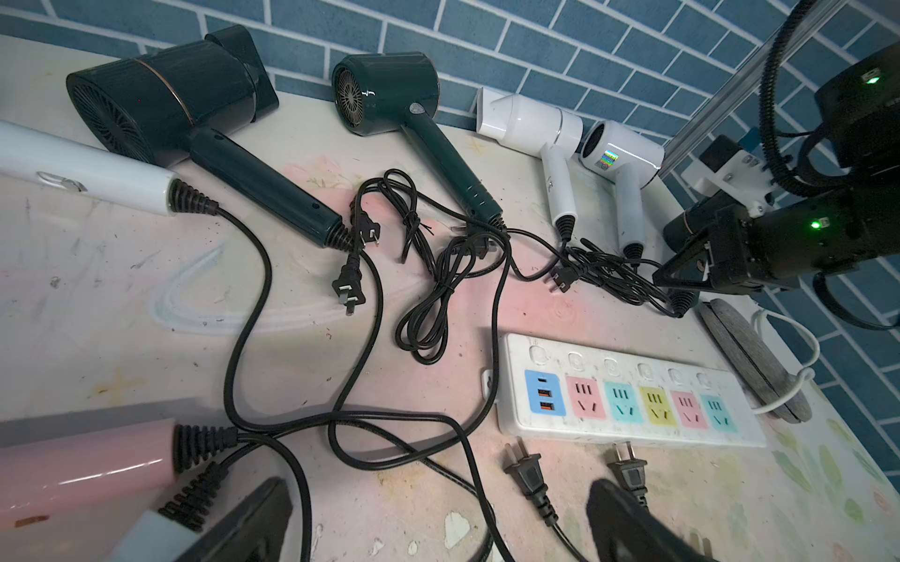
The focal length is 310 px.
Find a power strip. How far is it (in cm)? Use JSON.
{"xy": [633, 436], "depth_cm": 26.5}
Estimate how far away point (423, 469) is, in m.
0.225
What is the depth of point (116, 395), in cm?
18.6
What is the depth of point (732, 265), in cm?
25.8
